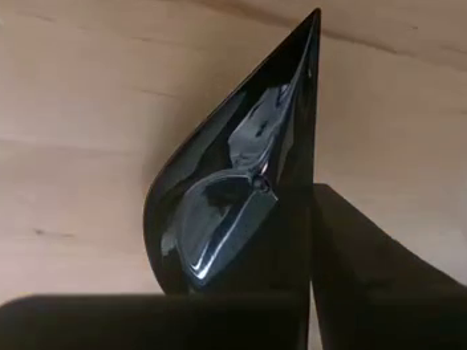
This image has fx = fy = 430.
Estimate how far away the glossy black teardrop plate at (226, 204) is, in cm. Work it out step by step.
Real size ≈ 3.7 cm
Edges: (178, 147), (311, 154)
Size in the image = √((311 − 178)² + (154 − 147)²) = 133 px
Depth = focal length × real size ÷ size in the image = 430 × 3.7 ÷ 133 = 12.0 cm
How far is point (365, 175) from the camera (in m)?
0.155
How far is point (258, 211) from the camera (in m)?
0.118
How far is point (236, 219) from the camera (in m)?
0.119
